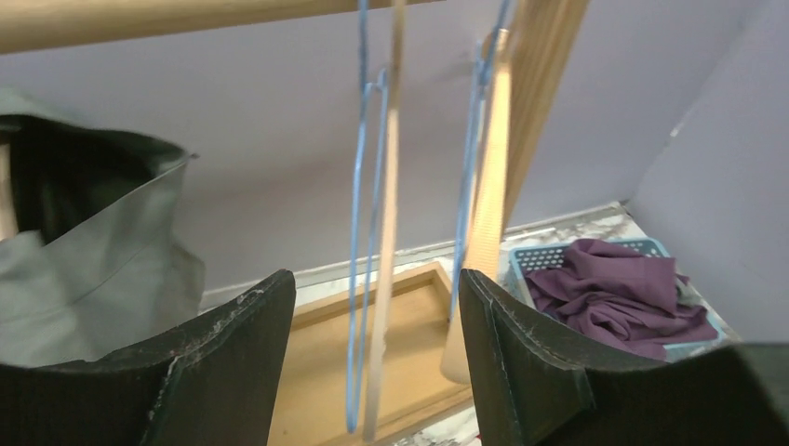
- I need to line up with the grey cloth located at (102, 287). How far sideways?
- Should be 0.190 m to the left.
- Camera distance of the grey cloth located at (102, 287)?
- Estimated at 0.267 m.
